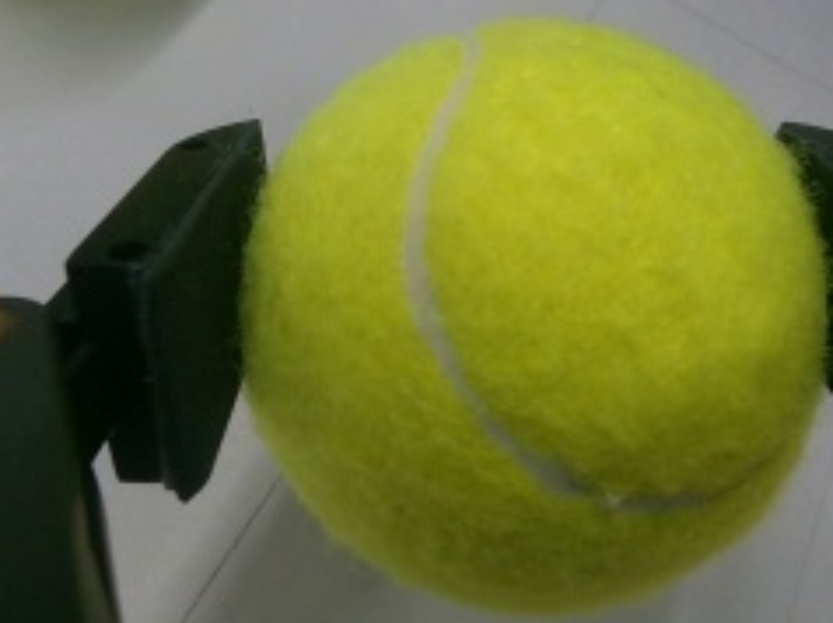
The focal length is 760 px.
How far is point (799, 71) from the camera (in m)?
0.201
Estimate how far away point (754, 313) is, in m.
0.075
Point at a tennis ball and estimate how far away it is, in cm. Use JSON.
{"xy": [533, 285], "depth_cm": 7.1}
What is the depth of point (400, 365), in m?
0.073
